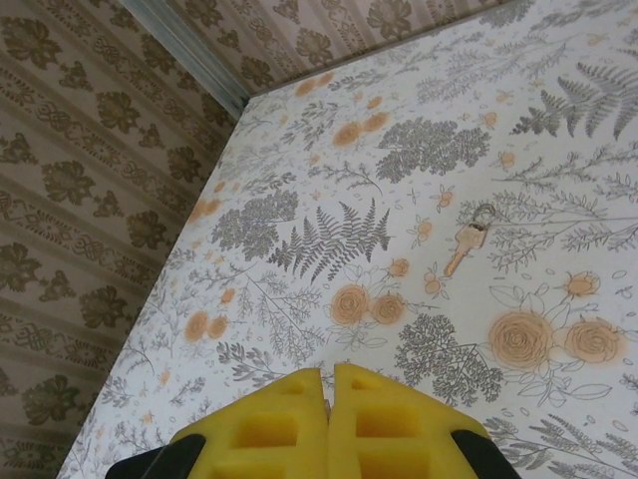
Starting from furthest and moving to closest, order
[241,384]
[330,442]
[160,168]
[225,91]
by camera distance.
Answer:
[225,91] > [160,168] > [241,384] > [330,442]

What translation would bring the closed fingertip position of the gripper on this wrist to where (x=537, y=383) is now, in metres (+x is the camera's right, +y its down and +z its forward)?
(0.137, 0.057, 0.154)

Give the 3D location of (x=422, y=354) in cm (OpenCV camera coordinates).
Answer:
(7.7, 8.9, 29.9)

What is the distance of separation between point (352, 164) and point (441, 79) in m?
0.142

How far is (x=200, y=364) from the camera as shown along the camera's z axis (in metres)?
0.435

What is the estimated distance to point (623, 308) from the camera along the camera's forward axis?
0.241 metres

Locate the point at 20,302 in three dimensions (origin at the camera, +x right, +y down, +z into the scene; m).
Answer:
(-0.409, 0.086, 0.522)

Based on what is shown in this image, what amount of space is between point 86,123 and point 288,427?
2.168ft

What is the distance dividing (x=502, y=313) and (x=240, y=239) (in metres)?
0.339

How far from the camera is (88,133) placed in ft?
1.933

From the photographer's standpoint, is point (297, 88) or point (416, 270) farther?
point (297, 88)

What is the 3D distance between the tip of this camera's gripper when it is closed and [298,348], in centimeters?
28.6

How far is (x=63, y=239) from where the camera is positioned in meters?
0.563

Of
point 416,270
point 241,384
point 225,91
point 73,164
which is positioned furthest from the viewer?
point 225,91

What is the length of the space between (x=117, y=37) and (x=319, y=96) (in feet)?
1.137

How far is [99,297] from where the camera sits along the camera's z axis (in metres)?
0.599

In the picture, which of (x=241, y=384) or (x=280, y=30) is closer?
(x=241, y=384)

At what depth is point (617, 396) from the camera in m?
0.222

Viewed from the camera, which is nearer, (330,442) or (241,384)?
(330,442)

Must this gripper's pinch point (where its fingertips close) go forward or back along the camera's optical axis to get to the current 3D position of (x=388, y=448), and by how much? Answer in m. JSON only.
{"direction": "back", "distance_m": 0.034}

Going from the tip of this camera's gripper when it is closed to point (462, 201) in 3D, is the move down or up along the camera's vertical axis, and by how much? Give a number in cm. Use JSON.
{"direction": "up", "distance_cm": 7.0}

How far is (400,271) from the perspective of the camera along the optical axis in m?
0.349

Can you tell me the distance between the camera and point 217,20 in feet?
2.151

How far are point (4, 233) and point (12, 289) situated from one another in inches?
3.01

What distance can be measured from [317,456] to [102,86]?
70.2 cm

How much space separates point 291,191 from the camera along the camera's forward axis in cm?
50.8

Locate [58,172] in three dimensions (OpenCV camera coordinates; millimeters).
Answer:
(-382, -97, 558)
